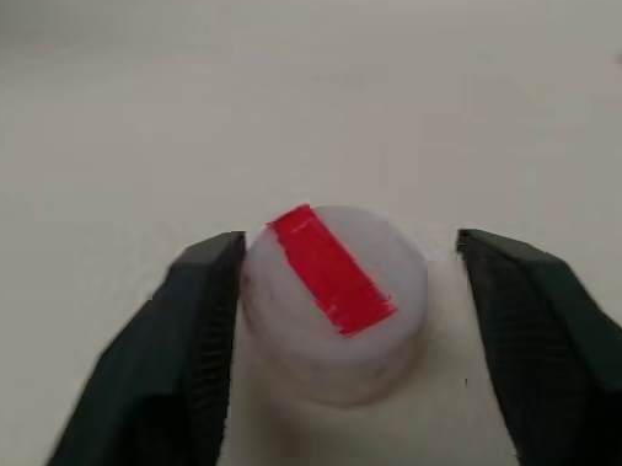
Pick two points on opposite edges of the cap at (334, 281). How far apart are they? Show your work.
Physical size ≈ 3.9 cm
Edge pixels: (334, 207), (334, 403)
Size in the image = 403 − 207 = 196 px
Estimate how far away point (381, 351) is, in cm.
8.5
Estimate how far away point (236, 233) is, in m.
0.100
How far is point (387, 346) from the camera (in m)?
0.085
